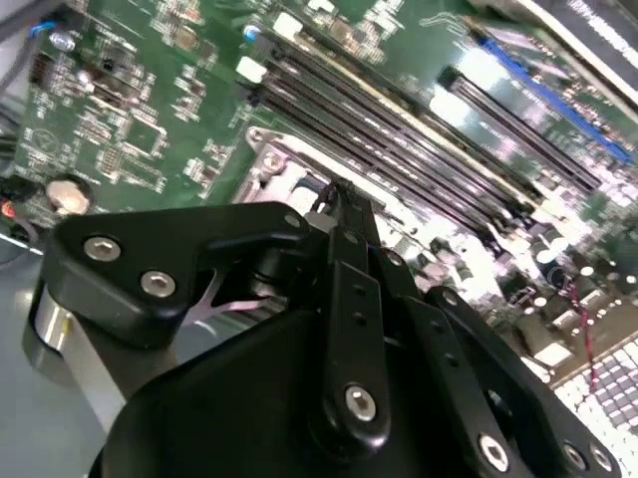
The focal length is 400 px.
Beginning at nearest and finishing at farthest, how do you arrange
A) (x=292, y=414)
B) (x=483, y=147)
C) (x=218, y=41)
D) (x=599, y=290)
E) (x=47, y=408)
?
(x=292, y=414) → (x=218, y=41) → (x=483, y=147) → (x=599, y=290) → (x=47, y=408)

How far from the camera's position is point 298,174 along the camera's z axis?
0.620ft

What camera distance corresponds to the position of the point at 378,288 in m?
0.100

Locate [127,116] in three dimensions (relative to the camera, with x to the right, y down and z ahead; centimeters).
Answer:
(-8.9, -5.6, 18.3)

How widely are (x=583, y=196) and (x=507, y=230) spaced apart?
46 mm

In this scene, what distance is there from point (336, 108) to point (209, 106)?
0.058m

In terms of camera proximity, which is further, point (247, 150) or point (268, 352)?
point (247, 150)

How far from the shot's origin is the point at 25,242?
21.3cm

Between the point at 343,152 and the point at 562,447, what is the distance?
0.141m

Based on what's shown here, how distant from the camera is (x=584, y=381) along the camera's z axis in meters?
0.213

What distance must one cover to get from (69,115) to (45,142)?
0.022 meters

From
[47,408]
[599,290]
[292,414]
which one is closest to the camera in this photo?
[292,414]

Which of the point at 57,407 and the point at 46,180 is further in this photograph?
the point at 57,407

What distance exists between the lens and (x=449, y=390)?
0.075 m

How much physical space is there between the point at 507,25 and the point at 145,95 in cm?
14.8

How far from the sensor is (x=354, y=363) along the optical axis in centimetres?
7.2

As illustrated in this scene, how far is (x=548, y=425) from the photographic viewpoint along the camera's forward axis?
3.27 inches

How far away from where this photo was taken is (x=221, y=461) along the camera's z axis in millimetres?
54

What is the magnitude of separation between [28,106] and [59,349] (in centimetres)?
15.7

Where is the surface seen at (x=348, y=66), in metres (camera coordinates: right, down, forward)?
(0.013, -0.071, 0.165)

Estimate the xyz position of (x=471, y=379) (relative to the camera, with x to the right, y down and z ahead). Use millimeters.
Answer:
(32, 30, 82)

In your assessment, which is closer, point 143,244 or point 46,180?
point 143,244

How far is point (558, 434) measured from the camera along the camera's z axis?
82 mm
